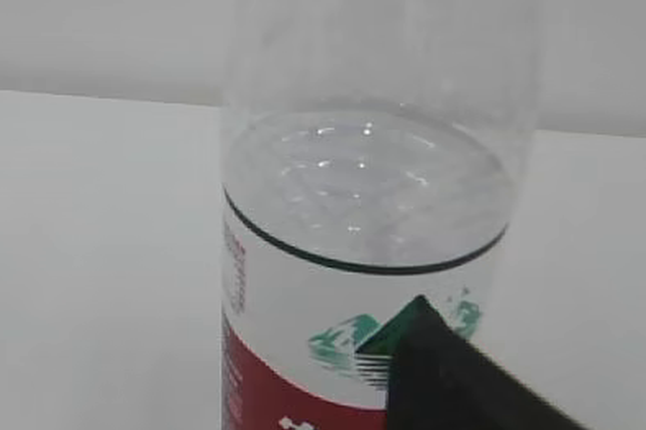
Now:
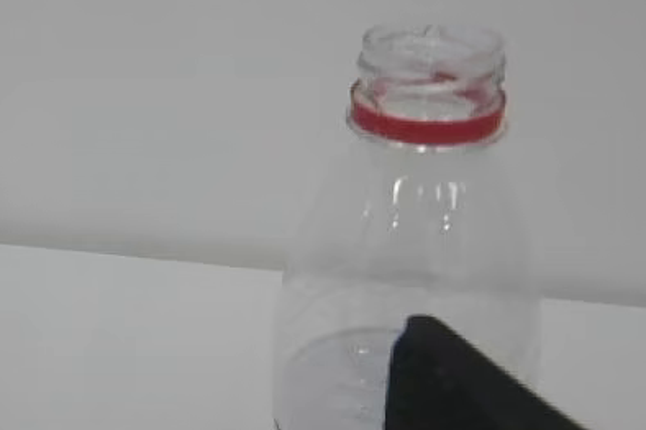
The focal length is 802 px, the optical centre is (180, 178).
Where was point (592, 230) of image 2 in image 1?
[569, 51]
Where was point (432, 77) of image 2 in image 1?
out of view
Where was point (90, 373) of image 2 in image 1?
[32, 204]
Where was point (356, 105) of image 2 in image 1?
out of view
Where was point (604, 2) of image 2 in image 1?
out of view
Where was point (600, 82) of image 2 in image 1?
out of view
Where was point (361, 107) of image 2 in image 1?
out of view
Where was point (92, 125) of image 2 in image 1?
out of view
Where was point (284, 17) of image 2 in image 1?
out of view
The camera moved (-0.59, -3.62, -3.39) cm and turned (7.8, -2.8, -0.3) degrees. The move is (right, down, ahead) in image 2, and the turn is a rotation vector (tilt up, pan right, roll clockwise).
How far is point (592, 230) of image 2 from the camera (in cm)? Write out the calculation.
Match in image 1: (569, 51)
Lens distortion: small
Corrected for the turn = (569, 51) rotated by (-7.8, 2.8, 0.3) degrees = (614, 162)
Parallax in y = 162 - 230 = -68 px
Pixels from centre = 162 - 178 = -16 px
Depth = (focal length * move down - pixels from centre * move ahead) / parallax = (802 * (-3.62) - (-16) * (-3.39)) / (-68) = (-2903.24 - 54.24) / (-68) = -2957.48 / (-68) = 43.5 cm
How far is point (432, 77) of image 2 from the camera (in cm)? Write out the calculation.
Match in image 1: out of view, so can't triangulate
Depth by eye ~ 16.2 cm
